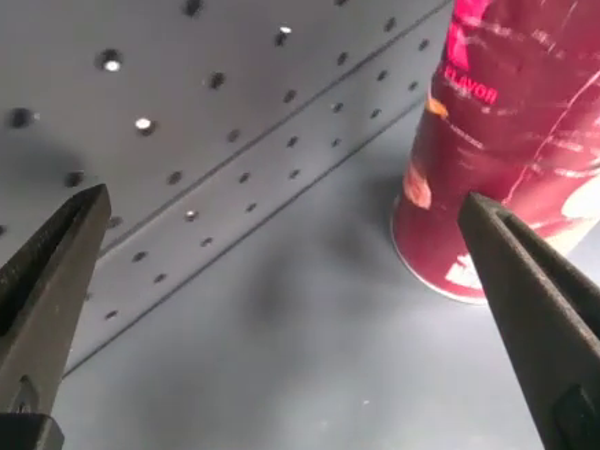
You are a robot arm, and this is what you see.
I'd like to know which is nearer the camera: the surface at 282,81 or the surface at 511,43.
the surface at 511,43
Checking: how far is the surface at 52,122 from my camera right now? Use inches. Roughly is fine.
4in
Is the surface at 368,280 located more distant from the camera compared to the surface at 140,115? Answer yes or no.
yes
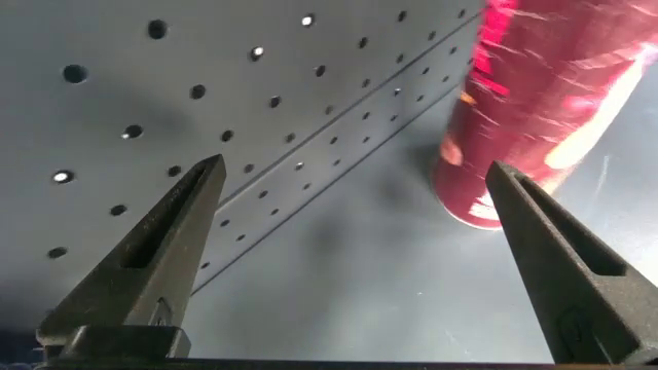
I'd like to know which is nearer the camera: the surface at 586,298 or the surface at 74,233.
the surface at 586,298
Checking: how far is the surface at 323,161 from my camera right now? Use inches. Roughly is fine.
8in
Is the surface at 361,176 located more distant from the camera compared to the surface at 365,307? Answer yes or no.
yes
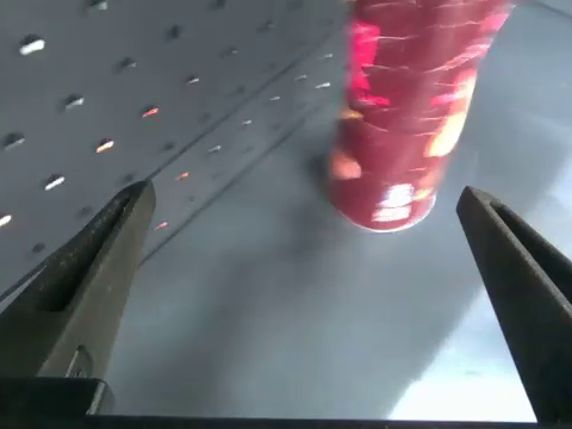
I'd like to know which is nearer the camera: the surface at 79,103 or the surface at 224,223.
the surface at 79,103
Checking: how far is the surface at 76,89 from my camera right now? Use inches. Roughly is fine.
5in
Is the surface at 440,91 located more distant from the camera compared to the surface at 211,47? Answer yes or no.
no
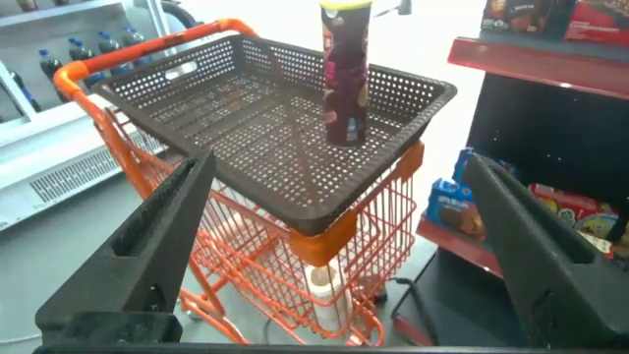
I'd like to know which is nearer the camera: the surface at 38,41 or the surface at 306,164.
the surface at 306,164
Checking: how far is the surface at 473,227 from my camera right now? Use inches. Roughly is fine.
27in
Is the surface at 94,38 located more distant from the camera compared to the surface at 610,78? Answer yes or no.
yes
